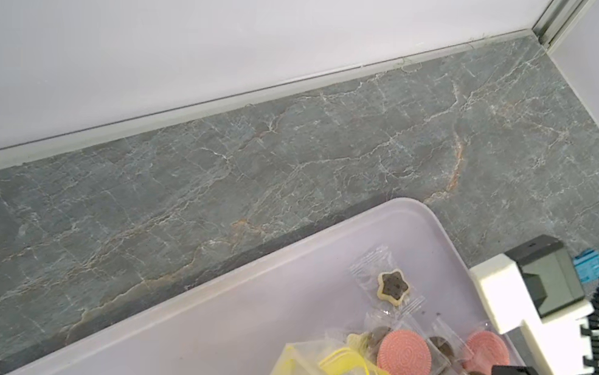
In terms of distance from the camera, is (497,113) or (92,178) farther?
(497,113)

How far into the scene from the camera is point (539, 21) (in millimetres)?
579

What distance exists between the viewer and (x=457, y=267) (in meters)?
0.366

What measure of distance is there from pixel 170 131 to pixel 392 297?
9.50 inches

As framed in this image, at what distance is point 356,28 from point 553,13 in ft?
1.086

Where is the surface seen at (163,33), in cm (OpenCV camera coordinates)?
(-10.0, -10.8, 36.8)

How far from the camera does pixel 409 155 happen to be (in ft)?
1.409

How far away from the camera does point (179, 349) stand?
0.310 m

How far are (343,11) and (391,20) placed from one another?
0.218 ft

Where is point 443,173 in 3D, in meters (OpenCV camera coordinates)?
(0.156, -0.014, 0.425)

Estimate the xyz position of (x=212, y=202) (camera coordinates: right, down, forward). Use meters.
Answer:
(-0.070, 0.015, 0.376)

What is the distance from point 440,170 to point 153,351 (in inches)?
12.17

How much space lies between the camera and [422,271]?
36.2 centimetres

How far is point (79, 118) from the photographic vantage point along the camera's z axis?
39.4 centimetres

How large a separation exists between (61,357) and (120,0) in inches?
9.16

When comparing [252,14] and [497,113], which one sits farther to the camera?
[497,113]

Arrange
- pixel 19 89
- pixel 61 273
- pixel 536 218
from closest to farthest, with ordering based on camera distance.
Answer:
pixel 61 273, pixel 19 89, pixel 536 218

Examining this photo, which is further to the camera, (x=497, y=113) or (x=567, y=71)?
(x=567, y=71)

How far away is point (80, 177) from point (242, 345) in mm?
182

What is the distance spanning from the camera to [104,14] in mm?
340

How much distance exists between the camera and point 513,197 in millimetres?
422

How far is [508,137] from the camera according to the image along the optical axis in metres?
0.462

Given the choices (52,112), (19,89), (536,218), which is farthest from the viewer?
(536,218)
